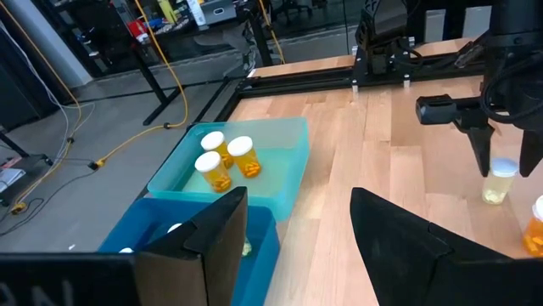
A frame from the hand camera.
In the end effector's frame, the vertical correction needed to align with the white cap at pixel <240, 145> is 3.7 inches down.
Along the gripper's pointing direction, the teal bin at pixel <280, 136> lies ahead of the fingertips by 16.4 inches.
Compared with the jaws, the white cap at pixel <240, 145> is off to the left.
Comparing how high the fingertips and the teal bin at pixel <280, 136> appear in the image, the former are lower.
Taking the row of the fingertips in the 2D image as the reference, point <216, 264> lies below it.
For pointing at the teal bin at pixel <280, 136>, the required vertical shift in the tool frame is down.
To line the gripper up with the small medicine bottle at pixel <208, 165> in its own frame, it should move 4.9 inches left and 4.7 inches down.
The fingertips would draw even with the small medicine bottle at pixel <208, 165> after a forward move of 13.4 inches.
